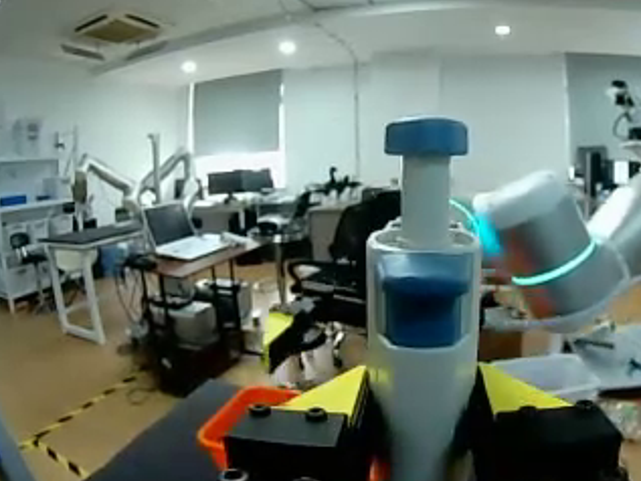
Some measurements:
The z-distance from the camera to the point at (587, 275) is 0.367 m.
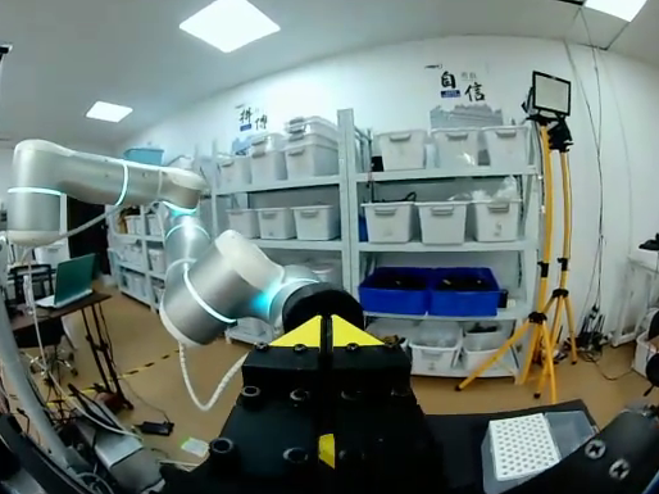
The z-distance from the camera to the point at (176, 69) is 1.990 m.
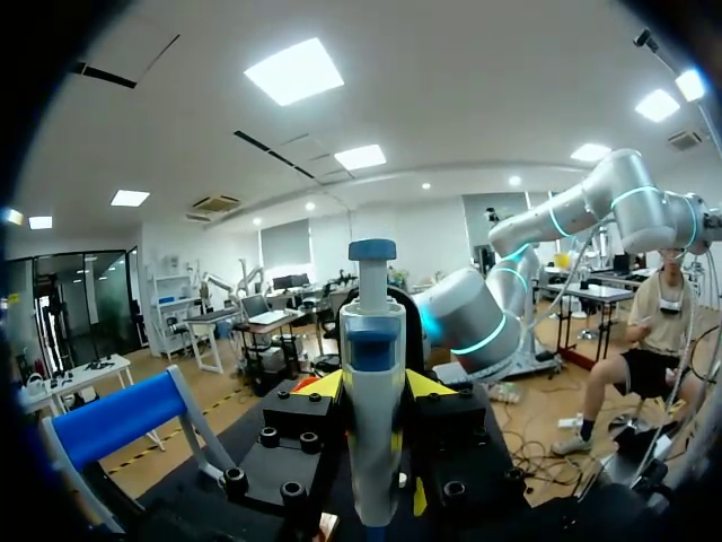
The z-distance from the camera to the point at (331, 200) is 4.471 m.
